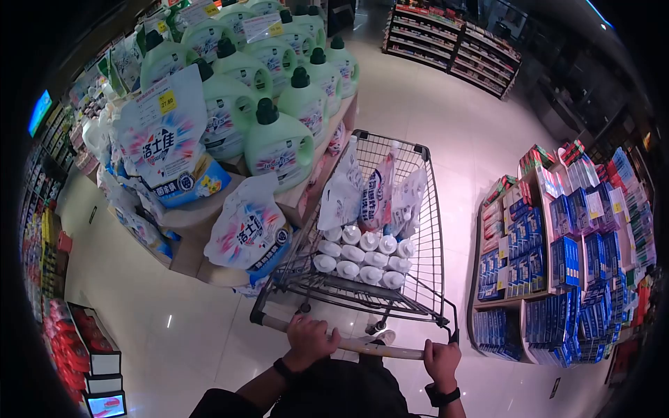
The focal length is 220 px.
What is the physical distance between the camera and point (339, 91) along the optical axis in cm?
85.3

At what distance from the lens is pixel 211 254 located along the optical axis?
523mm

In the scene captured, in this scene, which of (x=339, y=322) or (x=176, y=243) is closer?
(x=176, y=243)

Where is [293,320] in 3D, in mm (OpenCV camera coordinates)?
(-112, 224, 417)

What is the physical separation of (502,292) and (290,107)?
149.0cm

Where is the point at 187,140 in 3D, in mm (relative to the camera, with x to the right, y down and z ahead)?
(-407, -198, 418)

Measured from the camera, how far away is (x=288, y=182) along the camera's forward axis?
0.720 metres

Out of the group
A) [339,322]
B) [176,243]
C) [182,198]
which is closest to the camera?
[182,198]

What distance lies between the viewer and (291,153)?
604 mm

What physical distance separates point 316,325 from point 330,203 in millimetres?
390

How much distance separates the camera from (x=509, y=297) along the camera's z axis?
3.078 ft

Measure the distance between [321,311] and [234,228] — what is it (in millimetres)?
1024

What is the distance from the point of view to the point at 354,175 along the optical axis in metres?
0.838

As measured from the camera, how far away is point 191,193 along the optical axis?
0.486 metres

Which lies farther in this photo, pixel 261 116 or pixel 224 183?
pixel 224 183

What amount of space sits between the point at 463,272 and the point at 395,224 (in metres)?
1.024

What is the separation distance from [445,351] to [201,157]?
30.17 inches

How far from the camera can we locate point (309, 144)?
2.246 ft

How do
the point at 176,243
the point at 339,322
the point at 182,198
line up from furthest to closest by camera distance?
1. the point at 339,322
2. the point at 176,243
3. the point at 182,198

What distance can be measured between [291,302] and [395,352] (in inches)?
43.81

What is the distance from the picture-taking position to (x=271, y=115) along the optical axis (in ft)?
1.615

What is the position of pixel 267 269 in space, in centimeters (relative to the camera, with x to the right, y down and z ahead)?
(-29.7, 19.7, 76.6)

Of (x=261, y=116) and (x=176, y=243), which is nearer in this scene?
(x=261, y=116)
